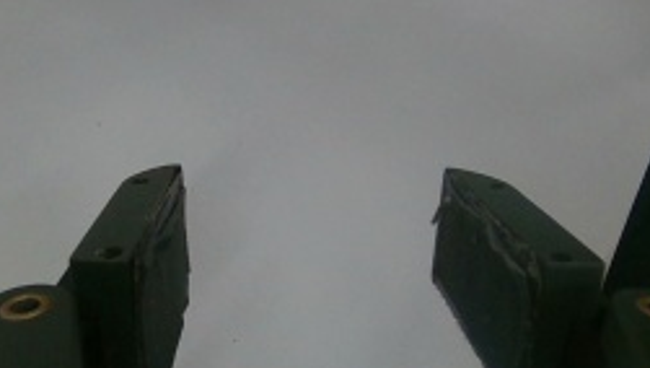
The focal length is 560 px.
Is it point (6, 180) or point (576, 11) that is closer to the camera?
point (6, 180)

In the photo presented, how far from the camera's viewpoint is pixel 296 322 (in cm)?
17.7

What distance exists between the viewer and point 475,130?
0.25 metres

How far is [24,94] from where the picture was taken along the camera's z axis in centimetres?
18.2

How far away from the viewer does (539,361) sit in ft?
0.27

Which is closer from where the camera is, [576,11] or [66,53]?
[66,53]

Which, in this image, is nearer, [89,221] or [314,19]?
[89,221]

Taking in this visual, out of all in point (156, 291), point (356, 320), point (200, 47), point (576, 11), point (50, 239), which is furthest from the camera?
point (576, 11)

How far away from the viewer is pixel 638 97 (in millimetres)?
316

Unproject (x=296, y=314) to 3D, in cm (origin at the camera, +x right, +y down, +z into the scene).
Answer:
(-0.9, 4.2, 17.9)

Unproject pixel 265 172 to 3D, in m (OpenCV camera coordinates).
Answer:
(-0.022, -0.004, 0.202)

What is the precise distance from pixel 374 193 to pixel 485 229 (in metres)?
0.12

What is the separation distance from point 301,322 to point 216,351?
0.097 feet

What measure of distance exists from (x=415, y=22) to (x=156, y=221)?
0.22 m

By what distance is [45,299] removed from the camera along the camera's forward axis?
7.3 cm

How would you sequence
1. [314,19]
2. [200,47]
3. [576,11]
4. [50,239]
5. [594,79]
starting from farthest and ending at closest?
[576,11]
[594,79]
[314,19]
[200,47]
[50,239]

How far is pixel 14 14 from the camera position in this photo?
7.71 inches

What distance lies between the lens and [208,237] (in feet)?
0.59

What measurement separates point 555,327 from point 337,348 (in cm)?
10.5

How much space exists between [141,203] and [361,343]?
0.363 feet

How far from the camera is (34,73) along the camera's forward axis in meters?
0.19

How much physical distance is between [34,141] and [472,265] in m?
0.14

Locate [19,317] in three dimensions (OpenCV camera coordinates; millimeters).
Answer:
(-40, 17, 69)
